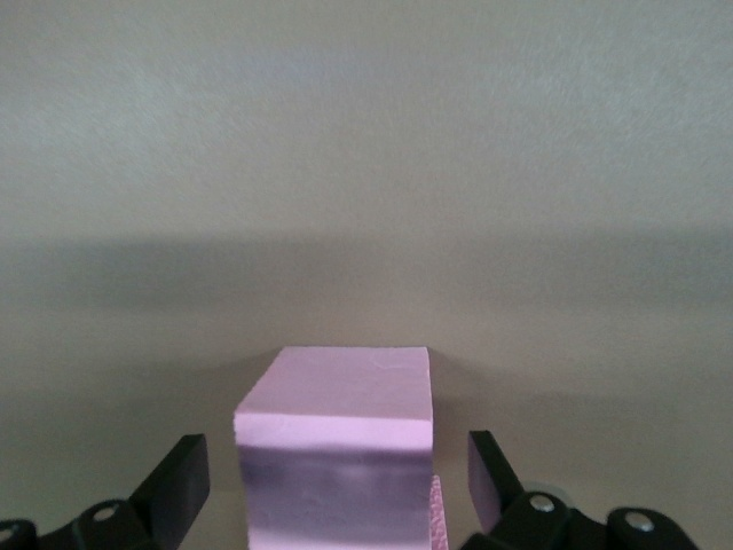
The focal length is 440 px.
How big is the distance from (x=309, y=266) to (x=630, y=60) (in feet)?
0.469

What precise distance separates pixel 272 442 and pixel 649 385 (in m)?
0.156

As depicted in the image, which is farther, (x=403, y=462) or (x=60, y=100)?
(x=60, y=100)

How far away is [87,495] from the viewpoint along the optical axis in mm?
218

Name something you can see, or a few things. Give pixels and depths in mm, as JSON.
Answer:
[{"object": "pink block", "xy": [337, 453], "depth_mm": 131}]

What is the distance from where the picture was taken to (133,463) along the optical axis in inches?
8.35

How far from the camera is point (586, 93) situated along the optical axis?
0.163 metres

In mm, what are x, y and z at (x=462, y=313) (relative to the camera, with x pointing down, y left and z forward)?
(15, -38, 184)

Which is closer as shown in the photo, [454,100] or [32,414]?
[454,100]

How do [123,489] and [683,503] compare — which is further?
[123,489]

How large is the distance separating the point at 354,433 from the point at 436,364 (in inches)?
2.73

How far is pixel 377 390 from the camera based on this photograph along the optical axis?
0.147 meters

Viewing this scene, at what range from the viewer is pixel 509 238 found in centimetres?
17.6

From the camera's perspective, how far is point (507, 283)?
0.590 feet

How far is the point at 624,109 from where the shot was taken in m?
0.163

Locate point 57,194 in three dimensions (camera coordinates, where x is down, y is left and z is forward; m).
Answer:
(-0.035, 0.133, 0.187)

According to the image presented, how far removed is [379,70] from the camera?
0.167 m

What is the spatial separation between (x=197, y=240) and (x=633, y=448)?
20.7 cm
